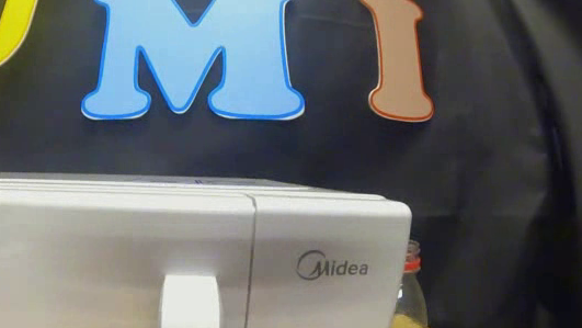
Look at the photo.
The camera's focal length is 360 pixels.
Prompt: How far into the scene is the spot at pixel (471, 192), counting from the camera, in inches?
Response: Around 25 in.

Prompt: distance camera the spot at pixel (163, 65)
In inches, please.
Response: I'd estimate 20 in.

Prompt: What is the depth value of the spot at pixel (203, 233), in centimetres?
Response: 11 cm or so.

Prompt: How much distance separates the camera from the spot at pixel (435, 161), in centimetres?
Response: It's roughly 62 cm from the lens.

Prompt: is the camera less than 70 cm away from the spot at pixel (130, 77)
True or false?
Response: true

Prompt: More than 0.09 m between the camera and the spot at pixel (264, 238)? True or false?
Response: true

